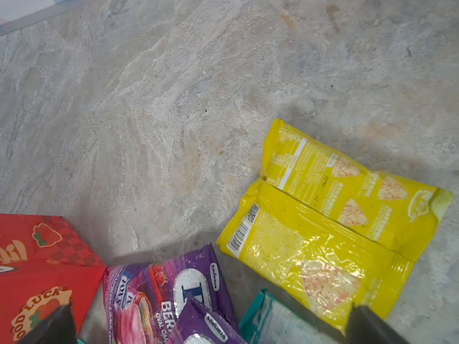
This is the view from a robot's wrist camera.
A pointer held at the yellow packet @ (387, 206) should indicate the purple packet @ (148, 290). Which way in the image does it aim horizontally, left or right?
left
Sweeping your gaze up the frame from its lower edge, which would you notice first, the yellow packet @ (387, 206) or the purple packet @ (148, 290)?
the purple packet
